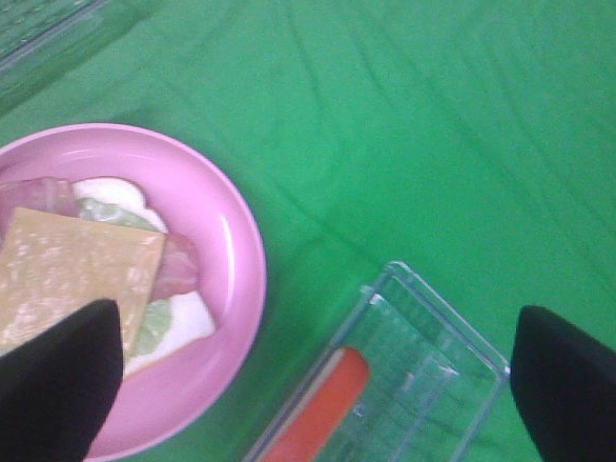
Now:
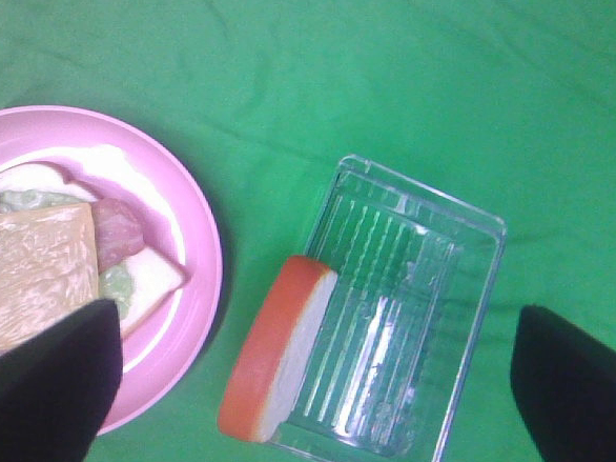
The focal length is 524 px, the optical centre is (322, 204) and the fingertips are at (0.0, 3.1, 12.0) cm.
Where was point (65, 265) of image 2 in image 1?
[120, 286]
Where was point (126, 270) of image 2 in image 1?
[169, 307]
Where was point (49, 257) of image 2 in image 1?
[108, 273]
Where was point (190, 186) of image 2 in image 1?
[254, 245]
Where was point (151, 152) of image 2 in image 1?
[232, 203]
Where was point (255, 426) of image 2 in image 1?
out of view
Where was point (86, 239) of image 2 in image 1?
[149, 267]
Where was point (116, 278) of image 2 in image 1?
[158, 311]
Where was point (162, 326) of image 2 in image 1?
[179, 369]
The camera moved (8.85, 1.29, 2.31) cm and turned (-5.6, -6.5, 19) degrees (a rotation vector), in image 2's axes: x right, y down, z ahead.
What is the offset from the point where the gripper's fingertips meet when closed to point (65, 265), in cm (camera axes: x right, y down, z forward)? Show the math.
Match in image 1: (120, 286)
Lens distortion: small
With the camera's turn undone = (120, 286) rotated by (5.6, 6.5, -19) degrees = (214, 282)
Disparity in x = 214 - 65 = 149 px
Pixels from centre = 214 - 322 = -108 px
Depth = (focal length * move right - pixels from centre * move ahead) / disparity = (524 * 8.85 - (-108) * 2.31) / 149 = (4637.4 - (-249.48)) / 149 = 4886.88 / 149 = 32.8 cm
Right of the camera ≈ -15.9 cm
Down from the camera ≈ 3.8 cm
From the fingertips = (right, down, depth) - fingertips = (-15.9, 3.8, 32.8) - (0.0, 3.1, 12.0) = (-15.9, 0.7, 20.8) cm
Between the fingers? no
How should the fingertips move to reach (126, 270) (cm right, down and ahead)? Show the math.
Match in image 1: (169, 307)
Lens distortion: small
With the camera's turn undone = (169, 307) rotated by (5.6, 6.5, -19) degrees = (264, 286)
Disparity in x = 264 - 126 = 138 px
Pixels from centre = 264 - 322 = -58 px
Depth = (focal length * move right - pixels from centre * move ahead) / disparity = (524 * 8.85 - (-58) * 2.31) / 138 = (4637.4 - (-133.98)) / 138 = 4771.38 / 138 = 34.6 cm
Right of the camera ≈ -12.8 cm
Down from the camera ≈ 4.3 cm
From the fingertips = (right, down, depth) - fingertips = (-12.8, 4.3, 34.6) - (0.0, 3.1, 12.0) = (-12.8, 1.2, 22.6) cm
Between the fingers? no
